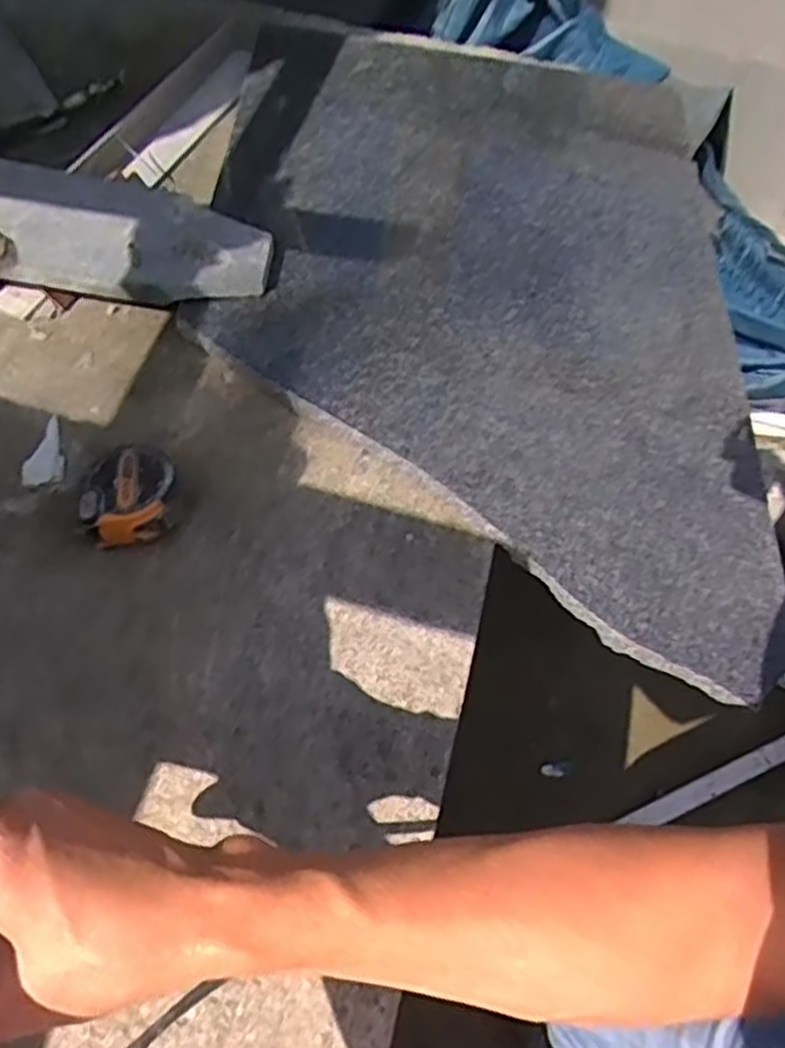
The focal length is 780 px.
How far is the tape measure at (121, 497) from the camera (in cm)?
58.0
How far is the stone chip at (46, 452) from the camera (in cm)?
61.4
